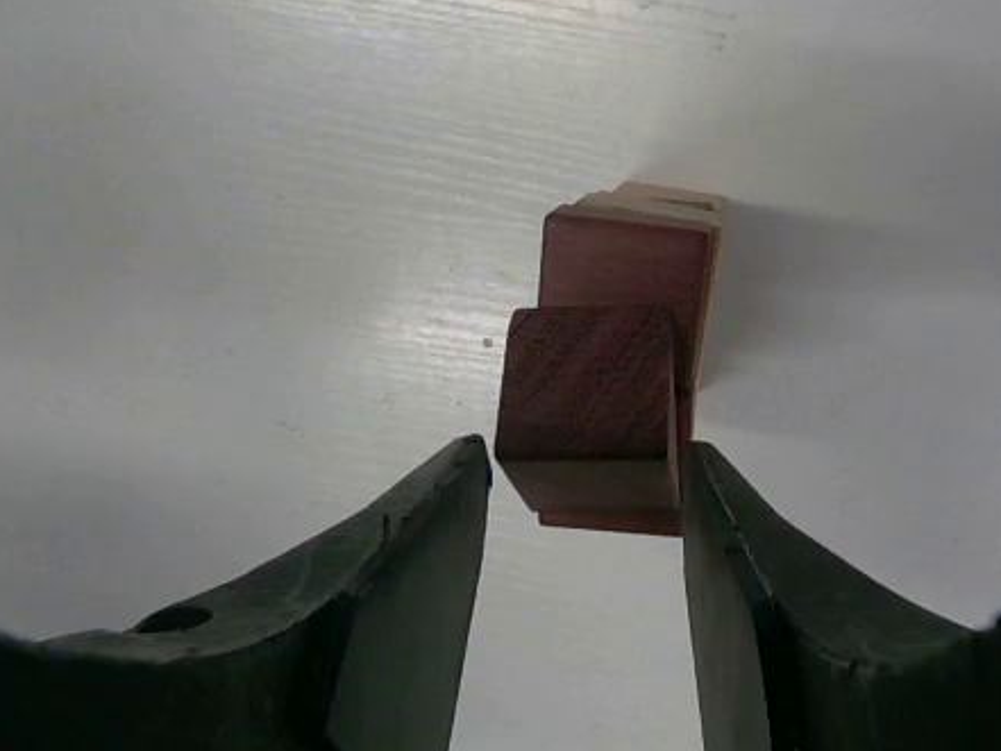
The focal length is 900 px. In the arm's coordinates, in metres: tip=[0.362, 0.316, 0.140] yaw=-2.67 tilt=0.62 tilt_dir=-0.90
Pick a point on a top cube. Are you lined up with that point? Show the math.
Top cube: pixel (591, 407)
Spot straight below the gripper: (581, 462)
Gap right in the picture ≈ 0.001 m
Gap up in the picture ≈ 0.009 m
Picture right, in the arm's axes = (cos(yaw), sin(yaw)) = (cos(-2.67), sin(-2.67)) = (-0.891, -0.454)
Picture up, in the arm's axes = (-sin(yaw), cos(yaw)) = (0.454, -0.891)
Move = gap right × picture right + gap up × picture up = 0.001 × (-0.891, -0.454) + 0.009 × (0.454, -0.891) = (0.003, -0.008) m
Goal = tip + move = (0.362, 0.316) + (0.003, -0.008) = (0.365, 0.308) m
Distance to move = √(0.003² + (-0.008)²) = 0.009 m
Lined up (within 0.02 m)? 0.009 < 0.02, so yes
